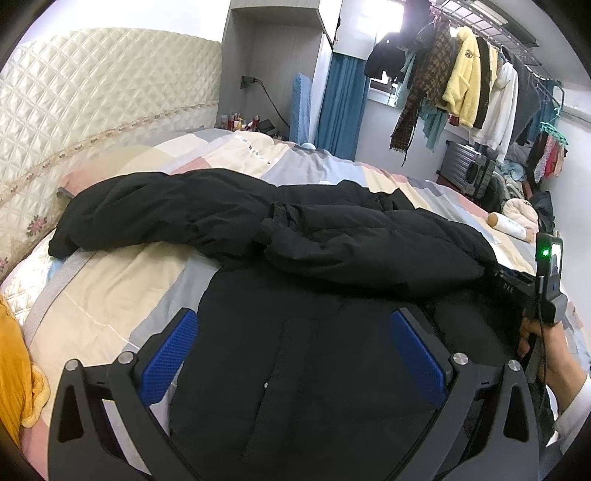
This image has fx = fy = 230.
Question: Find how much deeper the large black padded jacket at (296, 281) is than pixel (299, 434) in this image. Answer in a sentence.
Answer: The large black padded jacket at (296, 281) sits deeper in the scene than pixel (299, 434), by 0.146 metres.

Question: Estimate the camera's range to the patchwork bed at (122, 281). Answer in a sentence.
Answer: The patchwork bed at (122, 281) is at a depth of 0.248 metres.

Question: Let me know the depth of pixel (476, 328). Answer in a sentence.
Answer: Pixel (476, 328) is at a depth of 0.232 metres.

Question: What depth does the camera see the suitcase at (465, 170) at? Answer in a sentence.
Answer: Measured from the camera, the suitcase at (465, 170) is 1.456 metres away.

